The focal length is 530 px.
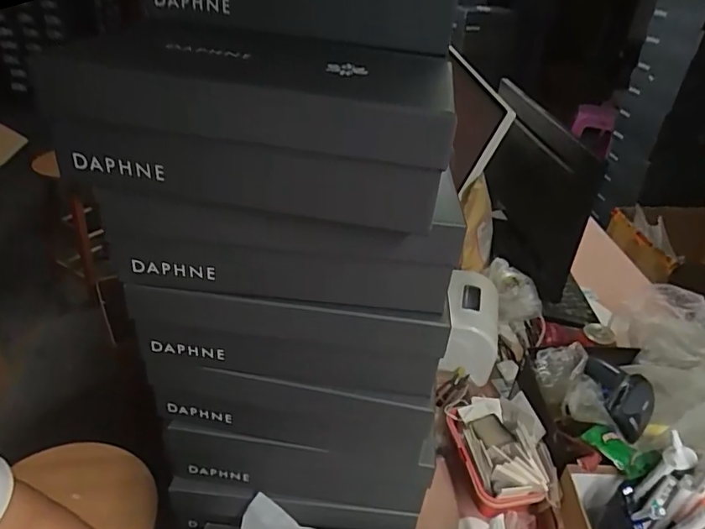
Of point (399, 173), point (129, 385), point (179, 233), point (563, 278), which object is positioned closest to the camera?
point (399, 173)

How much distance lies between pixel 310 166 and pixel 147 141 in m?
0.123

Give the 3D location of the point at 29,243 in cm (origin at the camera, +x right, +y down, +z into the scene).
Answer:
(-119.8, -7.9, 195.1)

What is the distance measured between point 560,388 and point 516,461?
0.465 feet

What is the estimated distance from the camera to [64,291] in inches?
78.39

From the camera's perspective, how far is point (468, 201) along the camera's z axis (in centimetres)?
94.2

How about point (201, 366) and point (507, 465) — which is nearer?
point (201, 366)

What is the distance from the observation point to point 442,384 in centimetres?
90.2

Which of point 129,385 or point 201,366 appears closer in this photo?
point 201,366

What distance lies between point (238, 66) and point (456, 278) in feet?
2.155

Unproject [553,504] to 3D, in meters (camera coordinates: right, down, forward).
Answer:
(0.266, 0.317, 0.695)

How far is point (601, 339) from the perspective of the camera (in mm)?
919

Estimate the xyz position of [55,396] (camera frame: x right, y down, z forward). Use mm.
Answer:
(-985, 439, 1744)

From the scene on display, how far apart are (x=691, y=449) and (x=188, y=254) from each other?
0.656 metres

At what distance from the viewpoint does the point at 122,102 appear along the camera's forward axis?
1.225 feet

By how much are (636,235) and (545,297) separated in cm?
108.0

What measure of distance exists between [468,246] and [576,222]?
209 mm

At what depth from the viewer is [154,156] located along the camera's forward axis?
1.276 feet

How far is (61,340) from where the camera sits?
5.753ft

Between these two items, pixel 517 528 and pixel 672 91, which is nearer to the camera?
pixel 517 528

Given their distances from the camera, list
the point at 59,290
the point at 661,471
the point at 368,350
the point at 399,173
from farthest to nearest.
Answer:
1. the point at 59,290
2. the point at 661,471
3. the point at 368,350
4. the point at 399,173

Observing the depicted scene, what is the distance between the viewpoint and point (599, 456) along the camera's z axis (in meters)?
0.652

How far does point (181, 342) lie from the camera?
505 millimetres
